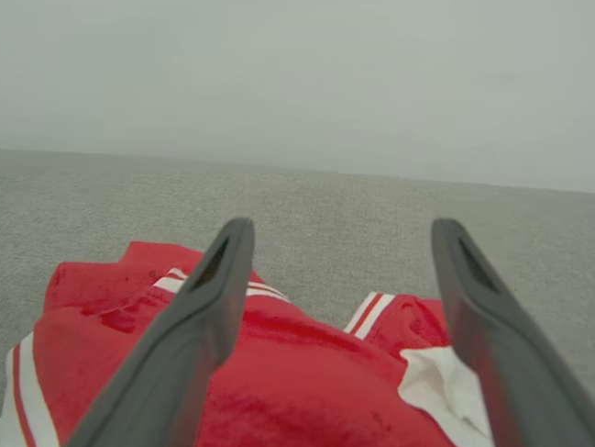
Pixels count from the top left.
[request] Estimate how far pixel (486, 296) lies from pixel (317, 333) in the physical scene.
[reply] 5.3in
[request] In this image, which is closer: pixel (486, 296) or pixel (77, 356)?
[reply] pixel (486, 296)
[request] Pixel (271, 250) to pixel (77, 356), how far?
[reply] 6.2in
